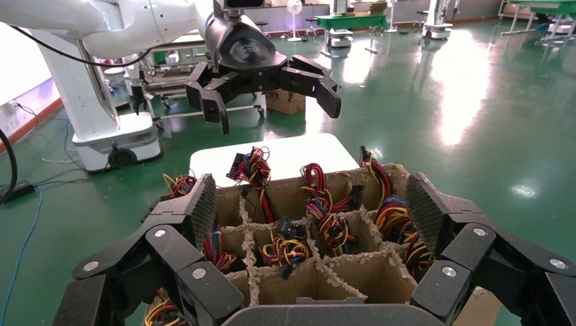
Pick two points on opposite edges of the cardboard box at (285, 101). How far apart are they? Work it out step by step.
Actual span ~ 41.8 cm
Edge pixels: (266, 97), (305, 106)
Span in pixels = sqrt((305 - 266)**2 + (106 - 97)**2) = 40 px
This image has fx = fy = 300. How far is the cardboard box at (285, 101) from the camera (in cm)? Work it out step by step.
Distance from the camera = focal length * actual span / span in pixels = 300 * 41.8 / 40 = 313.5 cm
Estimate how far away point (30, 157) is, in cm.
254.3
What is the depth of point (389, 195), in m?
0.527
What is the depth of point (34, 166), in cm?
242.8
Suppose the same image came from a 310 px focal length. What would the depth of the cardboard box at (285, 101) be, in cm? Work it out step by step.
Distance from the camera = focal length * actual span / span in pixels = 310 * 41.8 / 40 = 323.9 cm
